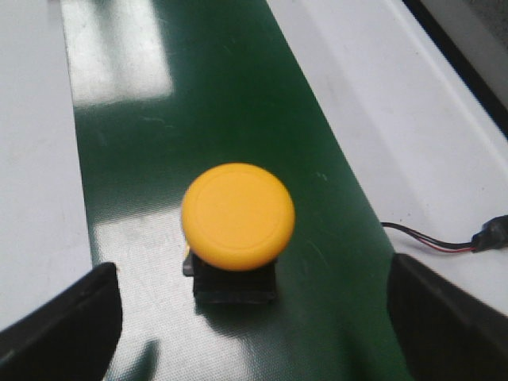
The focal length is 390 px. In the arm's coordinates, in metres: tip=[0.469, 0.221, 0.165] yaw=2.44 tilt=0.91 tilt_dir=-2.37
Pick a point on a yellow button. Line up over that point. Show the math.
Yellow button: pixel (236, 208)
Spot straight below the gripper: (243, 331)
Error right in the picture ≈ -0.008 m
Error up in the picture ≈ 0.023 m
Picture right, in the arm's axes = (cos(yaw), sin(yaw)) = (cos(2.44), sin(2.44)) = (-0.764, 0.645)
Picture up, in the arm's axes = (-sin(yaw), cos(yaw)) = (-0.645, -0.764)
Move = error right × picture right + error up × picture up = -0.008 × (-0.764, 0.645) + 0.023 × (-0.645, -0.764) = (-0.009, -0.023) m
New position = tip + move = (0.469, 0.221) + (-0.009, -0.023) = (0.460, 0.198) m
Length of the move = √((-0.009)² + (-0.023)²) = 0.025 m
Lined up already (within 0.02 m)? 0.025 ≥ 0.02, so no
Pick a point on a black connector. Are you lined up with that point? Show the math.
Black connector: pixel (493, 237)
Spot straight below the gripper: (243, 331)
Error right in the picture ≈ 0.180 m
Error up in the picture ≈ 0.075 m
Picture right, in the arm's axes = (cos(yaw), sin(yaw)) = (cos(2.44), sin(2.44)) = (-0.764, 0.645)
Picture up, in the arm's axes = (-sin(yaw), cos(yaw)) = (-0.645, -0.764)
Move = error right × picture right + error up × picture up = 0.180 × (-0.764, 0.645) + 0.075 × (-0.645, -0.764) = (-0.186, 0.059) m
New position = tip + move = (0.469, 0.221) + (-0.186, 0.059) = (0.283, 0.280) m
Length of the move = √((-0.186)² + 0.059²) = 0.195 m
Lined up (within 0.02 m)? 0.195 ≥ 0.02, so no
